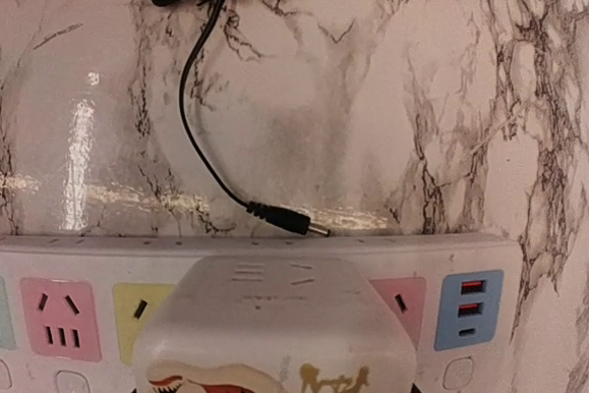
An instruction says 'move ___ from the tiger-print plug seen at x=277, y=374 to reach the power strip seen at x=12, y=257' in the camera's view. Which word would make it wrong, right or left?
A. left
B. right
B
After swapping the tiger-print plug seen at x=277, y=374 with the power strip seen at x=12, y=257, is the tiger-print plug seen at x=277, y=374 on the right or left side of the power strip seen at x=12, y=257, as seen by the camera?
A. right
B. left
B
